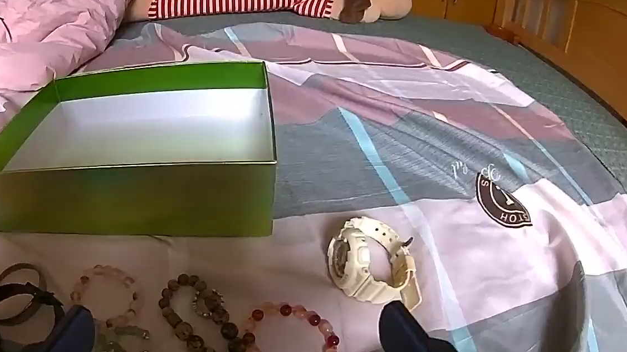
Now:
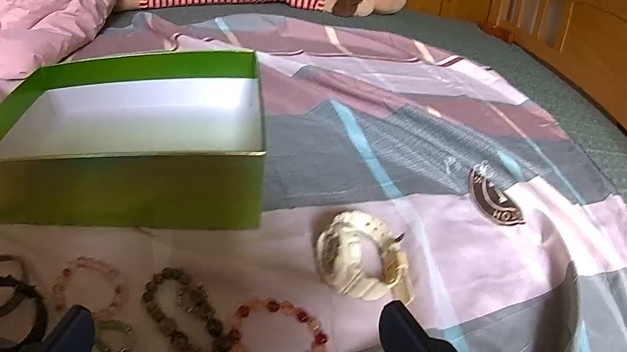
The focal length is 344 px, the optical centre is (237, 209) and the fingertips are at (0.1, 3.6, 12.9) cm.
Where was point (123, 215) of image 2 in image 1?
[137, 224]
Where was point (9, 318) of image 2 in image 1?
[26, 324]
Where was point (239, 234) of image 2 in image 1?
[251, 241]
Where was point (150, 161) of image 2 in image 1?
[163, 171]
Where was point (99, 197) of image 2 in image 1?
[114, 206]
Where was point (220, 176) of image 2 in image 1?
[232, 184]
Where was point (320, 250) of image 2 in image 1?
[331, 256]
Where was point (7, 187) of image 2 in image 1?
[23, 197]
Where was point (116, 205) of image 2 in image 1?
[130, 214]
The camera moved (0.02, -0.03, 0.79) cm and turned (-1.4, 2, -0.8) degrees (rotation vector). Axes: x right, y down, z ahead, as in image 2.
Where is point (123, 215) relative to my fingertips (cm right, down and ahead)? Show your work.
Same point in image 1: (137, 224)
Lens distortion: small
Corrected for the turn = (137, 224) rotated by (1.4, -2, 0.8) degrees = (124, 214)
Shift in x = 124 - 123 = 1 px, too small to triangulate
Estimated depth ~ 25.7 cm
Right of the camera ~ -8.9 cm
Down from the camera ~ 0.5 cm
From the fingertips = (right, down, depth) - fingertips = (-8.9, 0.5, 25.7) - (0.1, 3.6, 12.9) = (-9.0, -3.1, 12.8) cm
If I closed now, would that point be between the fingertips? no
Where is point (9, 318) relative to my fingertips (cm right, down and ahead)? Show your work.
Same point in image 1: (26, 324)
Lens distortion: too large to triangulate
Estimated depth ~ 20.1 cm
Right of the camera ~ -16.7 cm
Down from the camera ~ 8.0 cm
From the fingertips = (right, down, depth) - fingertips = (-16.7, 8.0, 20.1) - (0.1, 3.6, 12.9) = (-16.8, 4.4, 7.2) cm
If I closed now, would that point be between the fingertips? no
